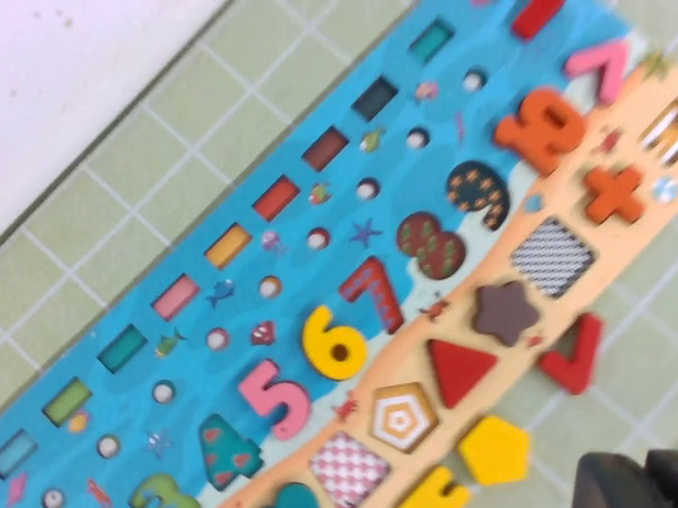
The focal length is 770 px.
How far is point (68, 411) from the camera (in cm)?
42.8
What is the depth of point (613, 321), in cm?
42.8
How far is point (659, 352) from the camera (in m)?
0.423
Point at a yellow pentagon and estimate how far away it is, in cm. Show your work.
Location: (492, 450)
Opposite edges: (456, 450), (529, 450)
Apparent size = 529 - 456 = 73 px
True size ≈ 3.7 cm
Depth = focal length · true size / apparent size = 770 · 3.7 / 73 = 39.0 cm
